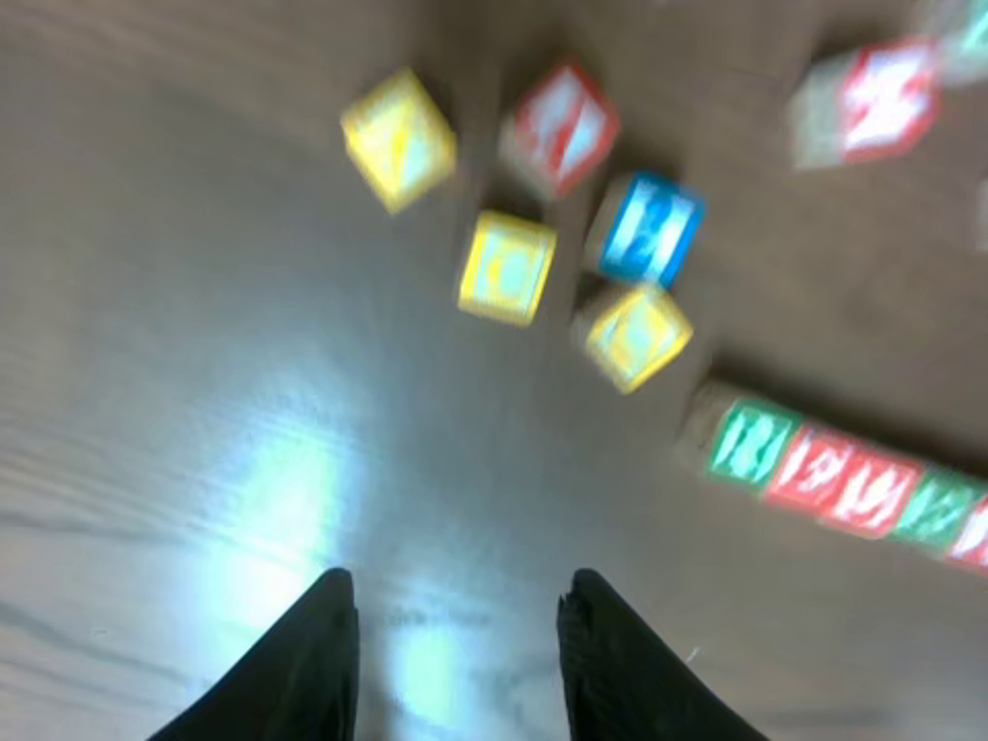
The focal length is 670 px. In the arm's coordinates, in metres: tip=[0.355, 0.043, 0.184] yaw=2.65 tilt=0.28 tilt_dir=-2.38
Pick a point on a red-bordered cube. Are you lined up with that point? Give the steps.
Red-bordered cube: pixel (881, 476)
Spot straight below the gripper: (410, 363)
Error right in the picture ~ 0.194 m
Error up in the picture ~ -0.042 m
Picture right, in the arm's axes = (cos(yaw), sin(yaw)) = (cos(2.65), sin(2.65)) = (-0.882, 0.472)
Picture up, in the arm's axes = (-sin(yaw), cos(yaw)) = (-0.472, -0.882)
Move = error right * picture right + error up * picture up = 0.194 * (-0.882, 0.472) + (-0.042) * (-0.472, -0.882) = (-0.151, 0.129) m
New position = tip + move = (0.355, 0.043) + (-0.151, 0.129) = (0.204, 0.172) m
Length of the move = sqrt((-0.151)**2 + 0.129**2) = 0.199 m
Lined up (within 0.02 m)? 0.199 >= 0.02, so no
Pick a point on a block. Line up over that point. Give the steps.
Block: pixel (511, 256)
Spot straight below the gripper: (410, 363)
Error right in the picture ~ 0.036 m
Error up in the picture ~ 0.045 m
Picture right, in the arm's axes = (cos(yaw), sin(yaw)) = (cos(2.65), sin(2.65)) = (-0.882, 0.472)
Picture up, in the arm's axes = (-sin(yaw), cos(yaw)) = (-0.472, -0.882)
Move = error right * picture right + error up * picture up = 0.036 * (-0.882, 0.472) + 0.045 * (-0.472, -0.882) = (-0.053, -0.023) m
New position = tip + move = (0.355, 0.043) + (-0.053, -0.023) = (0.302, 0.020) m
Length of the move = sqrt((-0.053)**2 + (-0.023)**2) = 0.058 m
Lined up before moving (within 0.02 m)? 0.058 >= 0.02, so no
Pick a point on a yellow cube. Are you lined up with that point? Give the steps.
Yellow cube: pixel (396, 130)
Spot straight below the gripper: (410, 363)
Error right in the picture ~ -0.006 m
Error up in the picture ~ 0.088 m
Picture right, in the arm's axes = (cos(yaw), sin(yaw)) = (cos(2.65), sin(2.65)) = (-0.882, 0.472)
Picture up, in the arm's axes = (-sin(yaw), cos(yaw)) = (-0.472, -0.882)
Move = error right * picture right + error up * picture up = -0.006 * (-0.882, 0.472) + 0.088 * (-0.472, -0.882) = (-0.036, -0.080) m
New position = tip + move = (0.355, 0.043) + (-0.036, -0.080) = (0.319, -0.037) m
Length of the move = sqrt((-0.036)**2 + (-0.080)**2) = 0.088 m
Lined up (within 0.02 m)? 0.088 >= 0.02, so no
